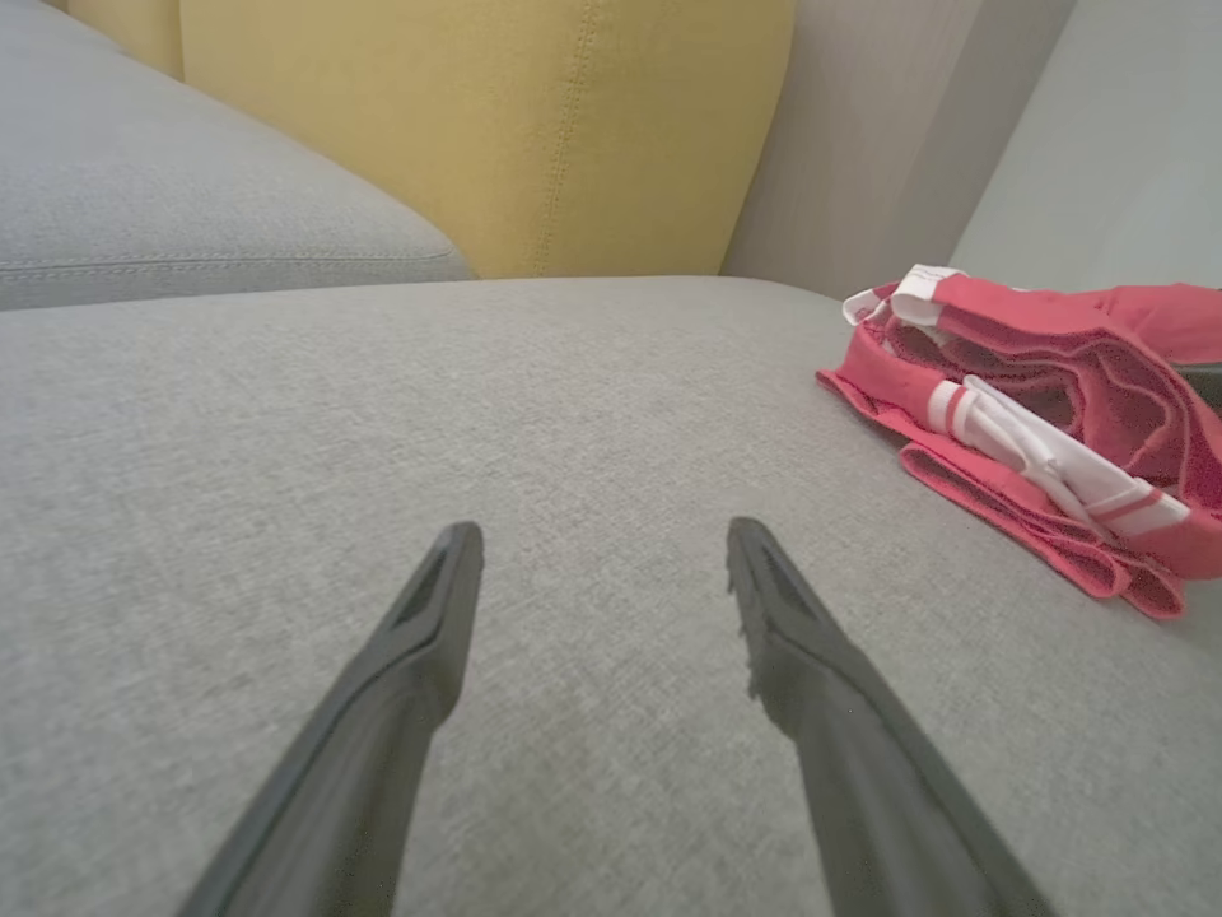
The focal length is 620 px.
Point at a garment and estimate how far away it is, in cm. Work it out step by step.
Position in the image: (1066, 434)
Edge pixels: (1000, 526), (1161, 287)
Span in the image = sqrt((1161 - 1000)**2 + (526 - 287)**2) = 288 px
Real span ~ 10.6 cm
Depth = focal length * real span / span in the image = 620 * 10.6 / 288 = 22.8 cm
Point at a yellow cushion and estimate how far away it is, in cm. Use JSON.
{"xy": [556, 119], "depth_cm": 52.3}
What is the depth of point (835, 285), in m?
0.70
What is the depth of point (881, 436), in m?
0.27
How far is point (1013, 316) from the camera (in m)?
0.23
